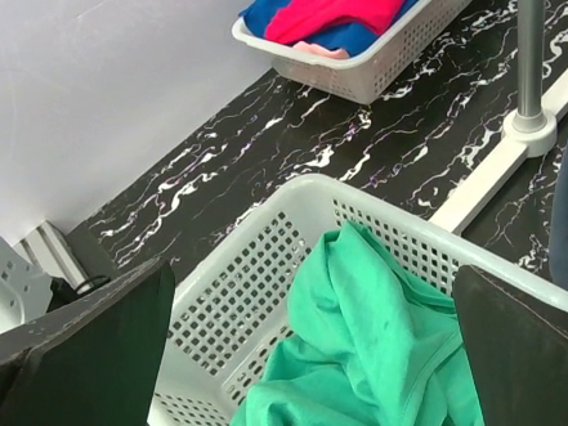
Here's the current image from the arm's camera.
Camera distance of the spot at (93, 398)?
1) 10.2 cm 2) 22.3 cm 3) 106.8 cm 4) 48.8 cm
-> 1
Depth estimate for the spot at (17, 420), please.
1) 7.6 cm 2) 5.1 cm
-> 1
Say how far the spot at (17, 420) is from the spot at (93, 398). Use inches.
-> 1.0 in
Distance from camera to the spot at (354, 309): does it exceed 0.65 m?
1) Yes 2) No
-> 2
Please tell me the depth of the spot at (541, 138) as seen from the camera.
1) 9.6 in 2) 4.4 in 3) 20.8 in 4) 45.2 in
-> 3
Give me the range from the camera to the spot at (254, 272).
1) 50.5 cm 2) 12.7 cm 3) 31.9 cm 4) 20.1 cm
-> 1
